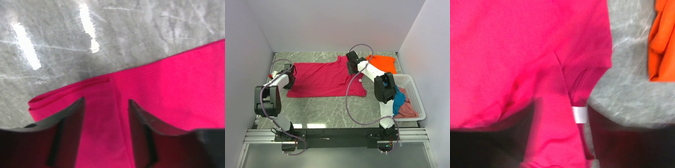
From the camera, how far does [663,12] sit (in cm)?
17.9

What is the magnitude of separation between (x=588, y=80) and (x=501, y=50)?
0.12 meters

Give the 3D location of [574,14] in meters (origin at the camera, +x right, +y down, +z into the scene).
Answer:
(0.011, -0.089, 0.176)

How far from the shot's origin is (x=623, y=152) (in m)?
0.06

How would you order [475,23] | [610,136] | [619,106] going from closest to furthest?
[610,136] → [475,23] → [619,106]

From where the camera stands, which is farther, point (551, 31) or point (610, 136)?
point (551, 31)

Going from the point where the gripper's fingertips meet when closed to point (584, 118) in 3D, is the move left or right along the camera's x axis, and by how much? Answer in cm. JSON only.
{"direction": "right", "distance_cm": 3.5}

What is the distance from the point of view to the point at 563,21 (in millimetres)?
177

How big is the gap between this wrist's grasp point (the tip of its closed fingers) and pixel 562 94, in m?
0.05

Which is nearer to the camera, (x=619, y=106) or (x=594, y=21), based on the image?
(x=594, y=21)

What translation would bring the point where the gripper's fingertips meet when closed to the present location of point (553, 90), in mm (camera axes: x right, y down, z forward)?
(-11, -9, 44)

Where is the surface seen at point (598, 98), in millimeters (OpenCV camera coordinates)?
(55, 26, 225)

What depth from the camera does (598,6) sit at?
0.589ft

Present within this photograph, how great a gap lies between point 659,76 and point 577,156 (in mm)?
180

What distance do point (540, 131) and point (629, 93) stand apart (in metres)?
0.16

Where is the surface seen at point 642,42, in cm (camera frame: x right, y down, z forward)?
(11.8, -6.4, 20.9)

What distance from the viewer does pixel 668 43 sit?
18.2 centimetres

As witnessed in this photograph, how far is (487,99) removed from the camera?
18.9 cm

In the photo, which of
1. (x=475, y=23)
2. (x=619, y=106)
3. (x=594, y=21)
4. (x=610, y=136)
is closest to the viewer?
(x=610, y=136)

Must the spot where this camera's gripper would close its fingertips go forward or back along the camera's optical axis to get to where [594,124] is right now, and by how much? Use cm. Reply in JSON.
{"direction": "back", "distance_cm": 5.1}

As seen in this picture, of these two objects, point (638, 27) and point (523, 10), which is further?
point (638, 27)

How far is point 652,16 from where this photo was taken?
200 millimetres

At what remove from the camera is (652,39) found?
203mm

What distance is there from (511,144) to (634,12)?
0.720 ft

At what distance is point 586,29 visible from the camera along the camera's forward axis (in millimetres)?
186

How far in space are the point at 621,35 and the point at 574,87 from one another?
0.10 meters

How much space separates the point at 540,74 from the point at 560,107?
0.180 ft
